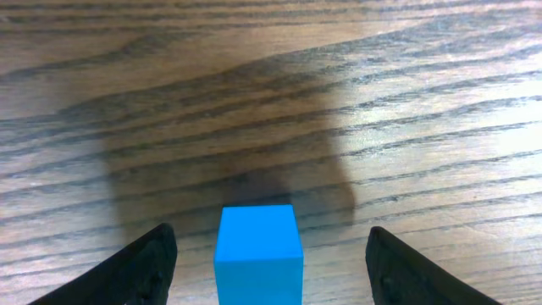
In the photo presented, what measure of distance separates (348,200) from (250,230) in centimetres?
3.9

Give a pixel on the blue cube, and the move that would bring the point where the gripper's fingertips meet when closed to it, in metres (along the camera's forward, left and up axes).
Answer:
[257,248], offset (-0.023, 0.004, 0.005)

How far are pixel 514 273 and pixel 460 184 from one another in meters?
0.059

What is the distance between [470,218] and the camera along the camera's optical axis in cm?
10.8

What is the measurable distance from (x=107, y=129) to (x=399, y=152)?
0.095 meters

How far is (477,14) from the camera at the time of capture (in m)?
0.080

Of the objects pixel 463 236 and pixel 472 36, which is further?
pixel 463 236

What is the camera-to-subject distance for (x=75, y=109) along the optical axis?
0.270ft

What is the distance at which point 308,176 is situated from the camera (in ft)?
0.316

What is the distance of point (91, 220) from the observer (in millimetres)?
97

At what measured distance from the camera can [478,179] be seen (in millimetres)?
101

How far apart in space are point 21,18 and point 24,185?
0.170 ft

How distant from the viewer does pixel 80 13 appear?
0.240 feet

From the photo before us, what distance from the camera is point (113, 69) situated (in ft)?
0.258

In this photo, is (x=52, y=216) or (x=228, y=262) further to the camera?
(x=52, y=216)

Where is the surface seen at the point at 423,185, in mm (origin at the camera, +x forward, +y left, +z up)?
(101, -56, -11)

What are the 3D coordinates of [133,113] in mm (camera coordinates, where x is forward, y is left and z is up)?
(84, 41, 13)
